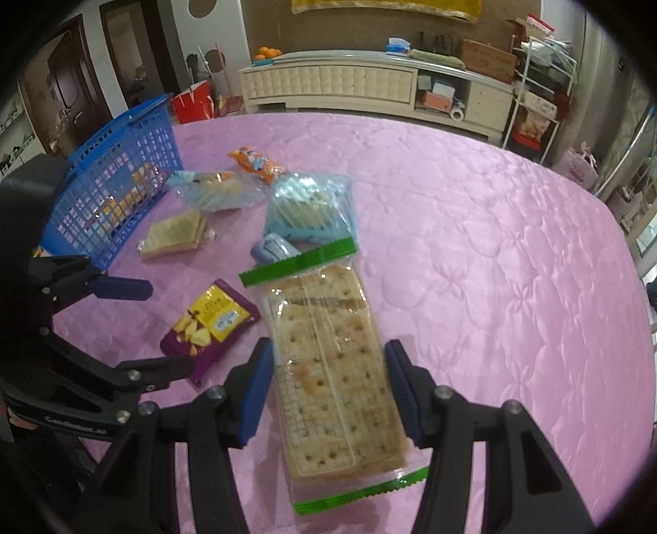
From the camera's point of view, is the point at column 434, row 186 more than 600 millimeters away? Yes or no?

No

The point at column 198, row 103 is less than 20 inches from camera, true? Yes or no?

No

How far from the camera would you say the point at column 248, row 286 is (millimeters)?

~142 millimeters

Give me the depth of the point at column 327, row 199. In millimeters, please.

~202 millimeters

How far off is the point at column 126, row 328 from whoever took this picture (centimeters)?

~18.5 centimeters

